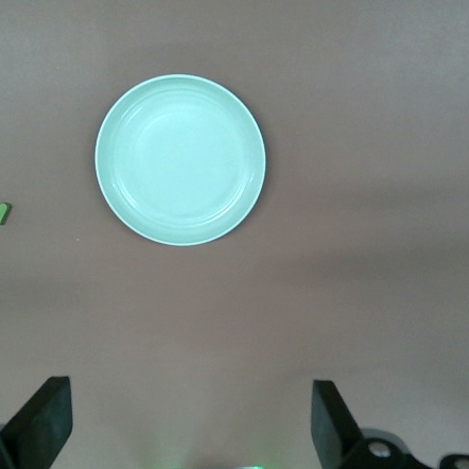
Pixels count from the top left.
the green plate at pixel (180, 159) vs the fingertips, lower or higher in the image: higher
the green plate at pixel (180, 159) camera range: 498 mm
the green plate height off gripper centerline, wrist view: up 117 mm
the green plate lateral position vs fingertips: left 36 mm
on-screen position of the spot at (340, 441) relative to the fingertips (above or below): below
